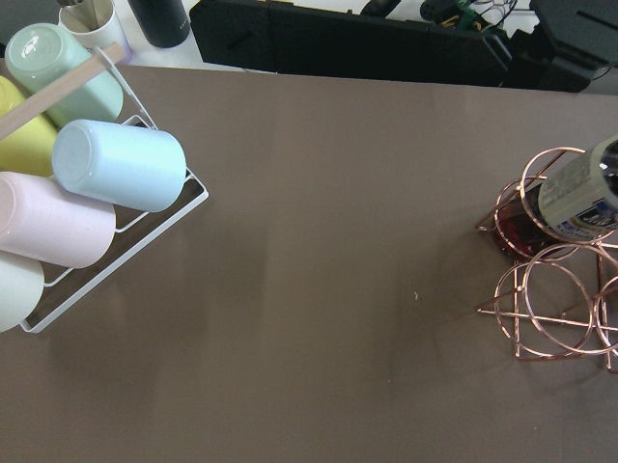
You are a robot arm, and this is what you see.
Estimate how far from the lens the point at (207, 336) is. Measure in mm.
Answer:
That's 448 mm.
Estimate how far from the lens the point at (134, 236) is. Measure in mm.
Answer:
That's 479 mm.
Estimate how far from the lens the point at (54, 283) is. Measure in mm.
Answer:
That's 460 mm.
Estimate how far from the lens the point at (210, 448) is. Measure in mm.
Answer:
That's 417 mm.
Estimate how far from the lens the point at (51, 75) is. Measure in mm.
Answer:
That's 365 mm.
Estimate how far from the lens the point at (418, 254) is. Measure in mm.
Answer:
That's 472 mm.
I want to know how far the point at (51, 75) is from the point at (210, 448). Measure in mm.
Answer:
Looks like 353 mm.
